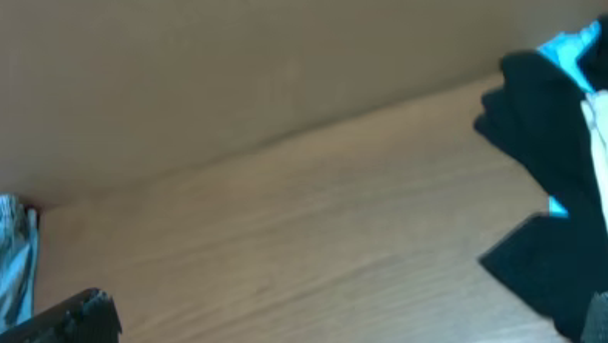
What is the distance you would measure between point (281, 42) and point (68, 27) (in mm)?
262

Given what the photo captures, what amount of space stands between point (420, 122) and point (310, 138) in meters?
0.178

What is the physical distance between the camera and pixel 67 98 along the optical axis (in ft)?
2.375

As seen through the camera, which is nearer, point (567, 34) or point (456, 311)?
point (456, 311)

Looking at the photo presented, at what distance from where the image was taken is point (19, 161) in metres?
0.832

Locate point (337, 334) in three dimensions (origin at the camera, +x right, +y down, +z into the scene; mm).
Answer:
(41, 191, 604)

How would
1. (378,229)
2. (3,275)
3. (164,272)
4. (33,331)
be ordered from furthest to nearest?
1. (3,275)
2. (164,272)
3. (378,229)
4. (33,331)

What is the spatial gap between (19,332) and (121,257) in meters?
0.777

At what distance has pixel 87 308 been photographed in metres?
0.091

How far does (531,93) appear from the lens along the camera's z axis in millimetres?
649

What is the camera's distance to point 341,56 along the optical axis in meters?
0.707

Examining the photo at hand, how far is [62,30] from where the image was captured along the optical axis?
63.0 cm

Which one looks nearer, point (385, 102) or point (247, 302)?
point (247, 302)

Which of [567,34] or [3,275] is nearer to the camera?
[567,34]

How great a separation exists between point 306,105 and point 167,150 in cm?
24.2

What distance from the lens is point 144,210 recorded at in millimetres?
856

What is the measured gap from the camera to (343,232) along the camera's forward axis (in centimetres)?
68.2

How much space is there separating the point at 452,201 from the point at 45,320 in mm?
608

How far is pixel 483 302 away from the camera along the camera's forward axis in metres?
0.557

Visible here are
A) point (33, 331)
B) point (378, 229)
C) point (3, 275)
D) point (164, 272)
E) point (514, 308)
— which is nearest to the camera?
point (33, 331)

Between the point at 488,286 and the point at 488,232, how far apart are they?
69 millimetres

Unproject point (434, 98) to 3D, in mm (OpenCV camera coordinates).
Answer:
(203, -114, 759)

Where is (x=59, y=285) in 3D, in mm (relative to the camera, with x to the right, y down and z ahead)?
(-377, 174, 827)
